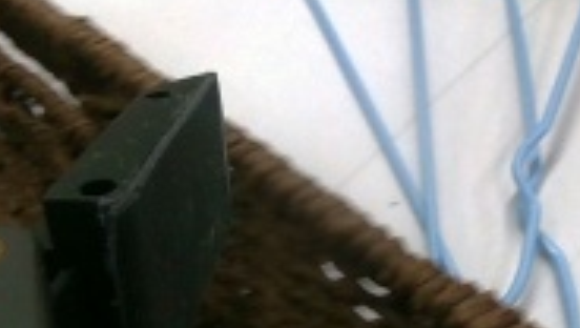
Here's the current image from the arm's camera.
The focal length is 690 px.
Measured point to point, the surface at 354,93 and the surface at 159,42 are 0.10 m apart.
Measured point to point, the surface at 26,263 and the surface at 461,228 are 0.21 m apart.
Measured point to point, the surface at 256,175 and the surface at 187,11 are 0.24 m apart.
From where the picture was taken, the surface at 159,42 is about 0.35 m away.
